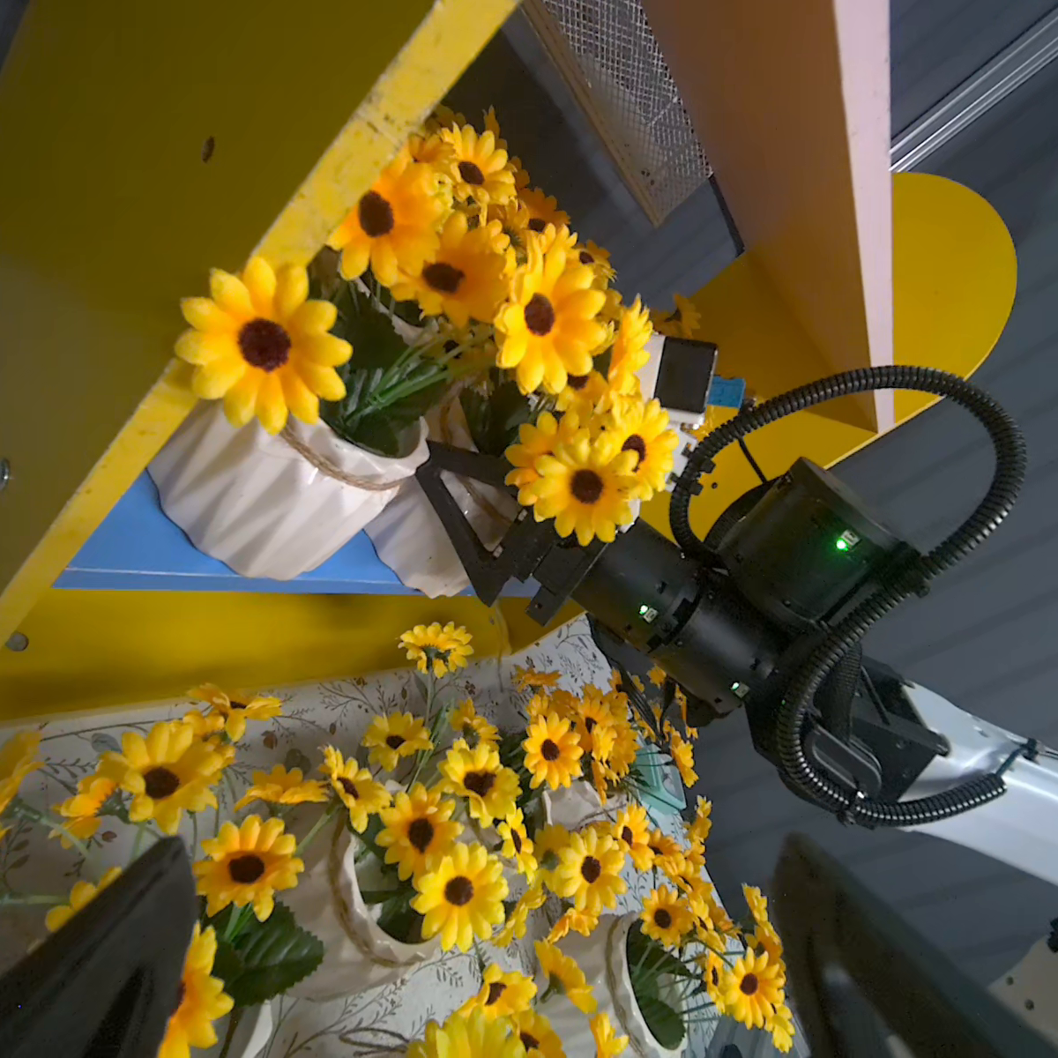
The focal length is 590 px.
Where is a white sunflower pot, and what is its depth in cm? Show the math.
Pixel: (266, 501)
Opposite edges: (154, 481), (385, 505)
Size in pixels = √((385 - 154)² + (505 - 481)²) = 232 px
Real size ≈ 8.9 cm
Depth = focal length × real size / size in pixels = 590 × 8.9 / 232 = 22.6 cm
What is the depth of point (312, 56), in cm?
12.2
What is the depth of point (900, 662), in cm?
71.6
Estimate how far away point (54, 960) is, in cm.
6.9
